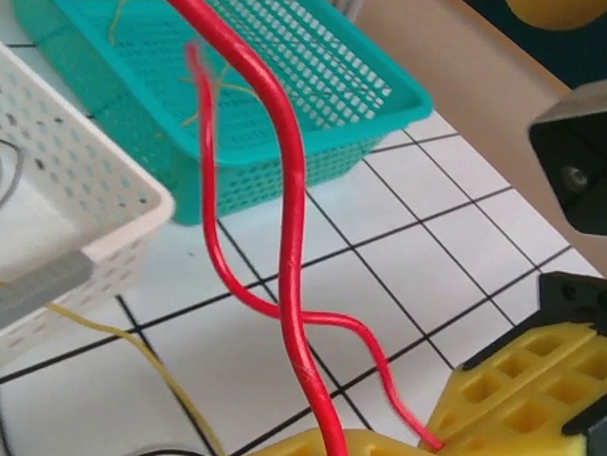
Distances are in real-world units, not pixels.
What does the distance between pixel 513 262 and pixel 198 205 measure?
13.20 inches

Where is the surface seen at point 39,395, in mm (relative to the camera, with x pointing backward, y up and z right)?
(-285, -91, -144)

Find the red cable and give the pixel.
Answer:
(287, 222)

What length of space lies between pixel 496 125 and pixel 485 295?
316 millimetres

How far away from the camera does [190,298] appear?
0.364m

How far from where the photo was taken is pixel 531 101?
669 mm

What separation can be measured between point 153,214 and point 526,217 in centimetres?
46.6

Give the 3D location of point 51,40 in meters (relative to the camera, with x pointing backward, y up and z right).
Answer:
(-0.438, 0.149, -0.201)

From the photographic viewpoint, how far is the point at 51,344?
30.7cm

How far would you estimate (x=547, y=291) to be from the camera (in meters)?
0.182

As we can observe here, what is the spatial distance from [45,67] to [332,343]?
1.124 ft

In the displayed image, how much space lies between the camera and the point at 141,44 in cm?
54.6

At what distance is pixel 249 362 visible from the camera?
345 millimetres

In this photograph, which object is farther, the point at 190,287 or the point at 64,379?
the point at 190,287

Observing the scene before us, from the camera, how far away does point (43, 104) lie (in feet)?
1.101

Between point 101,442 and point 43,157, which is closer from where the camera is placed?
point 101,442

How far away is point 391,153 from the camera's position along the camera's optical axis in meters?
0.589

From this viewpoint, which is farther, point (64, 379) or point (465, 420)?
point (64, 379)
